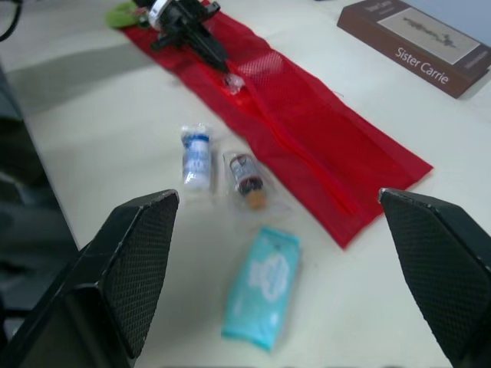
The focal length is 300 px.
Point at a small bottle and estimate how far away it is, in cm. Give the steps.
Location: (246, 174)
Edges: (239, 154), (257, 209)
Span in the image = √((257 - 239)² + (209 - 154)²) = 58 px
Real span ≈ 6.6 cm
Distance from the camera = focal length · real span / span in the image = 300 · 6.6 / 58 = 34.1 cm
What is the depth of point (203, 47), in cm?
39.9
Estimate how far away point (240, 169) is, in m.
0.329
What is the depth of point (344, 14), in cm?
56.6
